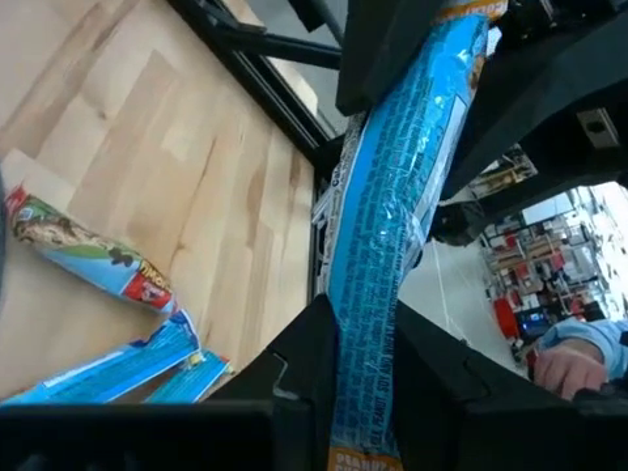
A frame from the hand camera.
sensor-to-blue bar at <386, 249> distance	3.6 in.
viewer distance to the point at <598, 87>	5.0 in.
more distant: the point at <68, 56> or the point at <21, 250>	The point at <68, 56>.
farther from lens, the point at <418, 381> or the point at <236, 28>	The point at <236, 28>.
farther item, the point at <571, 60> vs the point at <182, 102>	The point at <182, 102>.
3D dist the blue bar at <386, 249> to the point at <236, 28>	18.9 in.
